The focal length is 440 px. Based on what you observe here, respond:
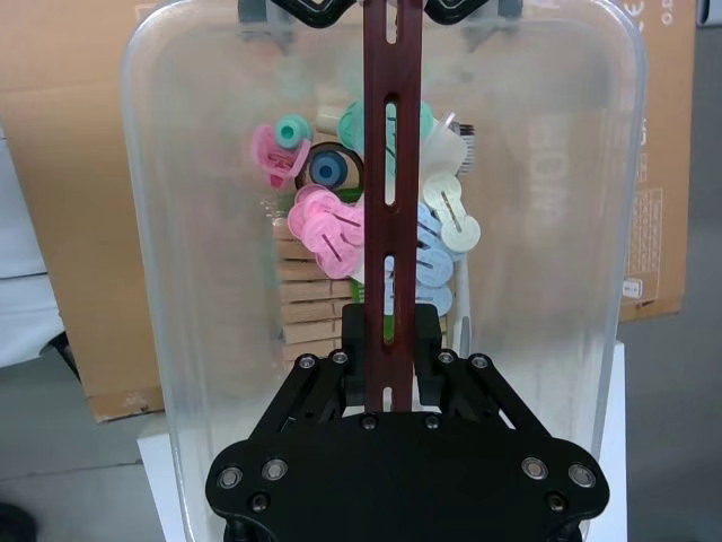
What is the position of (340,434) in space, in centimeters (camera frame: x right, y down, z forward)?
(-0.5, 4.4, 11.9)

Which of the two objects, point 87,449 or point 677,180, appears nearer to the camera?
point 677,180

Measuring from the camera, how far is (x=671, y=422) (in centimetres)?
114.3

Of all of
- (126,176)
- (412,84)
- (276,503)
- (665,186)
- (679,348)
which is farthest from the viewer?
(679,348)

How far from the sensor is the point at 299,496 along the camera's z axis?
4.02 inches

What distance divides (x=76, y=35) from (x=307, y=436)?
16.58 inches

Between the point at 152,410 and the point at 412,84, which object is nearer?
the point at 412,84

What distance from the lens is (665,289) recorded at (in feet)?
1.629

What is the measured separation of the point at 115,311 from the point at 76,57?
0.751 feet

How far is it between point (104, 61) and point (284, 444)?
403mm

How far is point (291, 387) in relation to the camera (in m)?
0.145

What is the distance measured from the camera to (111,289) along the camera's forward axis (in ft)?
1.389

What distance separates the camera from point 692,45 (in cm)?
44.2

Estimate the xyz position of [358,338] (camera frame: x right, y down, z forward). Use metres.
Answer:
(0.000, 0.024, 0.161)

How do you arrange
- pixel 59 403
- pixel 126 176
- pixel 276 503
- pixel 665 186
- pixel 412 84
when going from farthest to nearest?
pixel 59 403 → pixel 665 186 → pixel 126 176 → pixel 412 84 → pixel 276 503

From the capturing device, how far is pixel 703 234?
1028 millimetres

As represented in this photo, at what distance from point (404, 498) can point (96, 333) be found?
42.4 centimetres

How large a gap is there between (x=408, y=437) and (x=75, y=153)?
0.415 metres

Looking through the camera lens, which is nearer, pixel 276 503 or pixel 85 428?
pixel 276 503

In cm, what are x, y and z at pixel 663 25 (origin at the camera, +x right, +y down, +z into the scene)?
(30.0, -24.2, 43.1)

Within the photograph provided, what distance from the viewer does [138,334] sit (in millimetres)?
436

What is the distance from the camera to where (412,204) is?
6.26 inches
